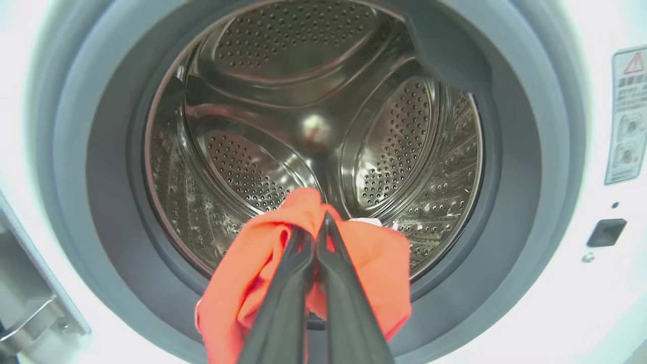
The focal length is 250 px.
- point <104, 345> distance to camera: 216 mm.
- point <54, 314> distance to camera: 193 mm.
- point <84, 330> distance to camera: 206 mm.
